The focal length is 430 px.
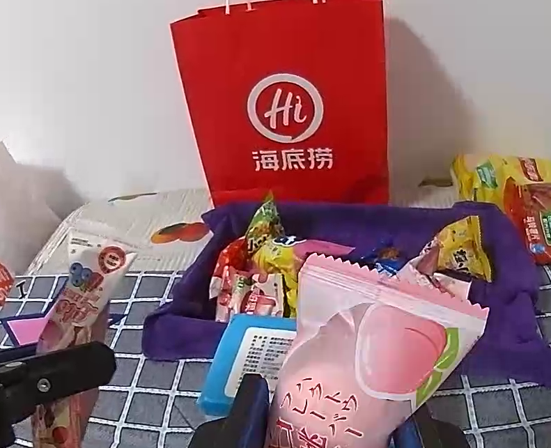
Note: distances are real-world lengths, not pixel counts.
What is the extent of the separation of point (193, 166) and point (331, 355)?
59.0cm

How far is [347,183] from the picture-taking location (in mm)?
511

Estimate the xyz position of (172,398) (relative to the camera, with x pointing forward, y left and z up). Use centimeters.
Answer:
(34.9, 9.4, -15.0)

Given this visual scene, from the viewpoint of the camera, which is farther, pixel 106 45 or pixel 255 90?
pixel 106 45

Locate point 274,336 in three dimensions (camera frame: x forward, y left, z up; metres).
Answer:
(0.316, 0.002, -0.085)

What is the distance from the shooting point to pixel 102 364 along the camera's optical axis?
163mm

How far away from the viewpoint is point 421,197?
1.877 ft

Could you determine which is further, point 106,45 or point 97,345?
point 106,45

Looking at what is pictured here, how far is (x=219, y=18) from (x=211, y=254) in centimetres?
25.6

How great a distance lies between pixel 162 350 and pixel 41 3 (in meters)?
0.549

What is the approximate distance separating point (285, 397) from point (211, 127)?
0.432 meters

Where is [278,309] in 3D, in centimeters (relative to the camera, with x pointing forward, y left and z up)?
(38.5, -0.3, -7.7)

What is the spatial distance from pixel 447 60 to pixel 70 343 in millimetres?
553

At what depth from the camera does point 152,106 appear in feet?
2.011

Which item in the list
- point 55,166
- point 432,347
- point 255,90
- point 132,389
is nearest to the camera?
point 432,347

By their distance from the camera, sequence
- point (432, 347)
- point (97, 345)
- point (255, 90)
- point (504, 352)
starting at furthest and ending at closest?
point (255, 90)
point (504, 352)
point (97, 345)
point (432, 347)

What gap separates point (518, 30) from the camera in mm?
480

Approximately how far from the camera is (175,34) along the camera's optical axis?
433 mm

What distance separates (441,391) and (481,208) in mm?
238

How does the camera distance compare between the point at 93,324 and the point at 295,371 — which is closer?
the point at 295,371

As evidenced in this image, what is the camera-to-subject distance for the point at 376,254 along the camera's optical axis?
1.513 ft

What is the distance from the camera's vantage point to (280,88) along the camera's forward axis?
45.3cm

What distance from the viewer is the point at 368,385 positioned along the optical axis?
0.312 ft
